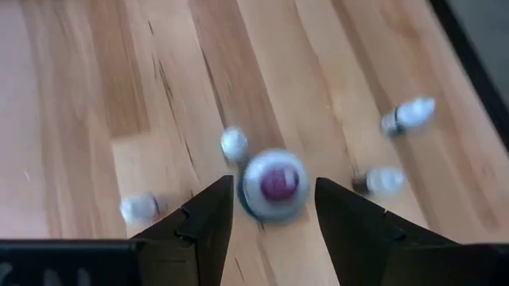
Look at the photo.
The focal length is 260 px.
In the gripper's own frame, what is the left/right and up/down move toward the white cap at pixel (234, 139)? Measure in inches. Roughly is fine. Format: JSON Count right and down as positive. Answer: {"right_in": -1, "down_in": 0}
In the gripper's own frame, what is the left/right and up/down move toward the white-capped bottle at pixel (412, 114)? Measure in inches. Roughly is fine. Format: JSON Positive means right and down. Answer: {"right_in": 4, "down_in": -1}
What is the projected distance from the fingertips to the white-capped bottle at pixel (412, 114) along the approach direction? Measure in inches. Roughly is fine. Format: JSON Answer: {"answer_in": 3}
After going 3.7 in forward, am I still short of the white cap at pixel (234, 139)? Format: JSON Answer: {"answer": false}
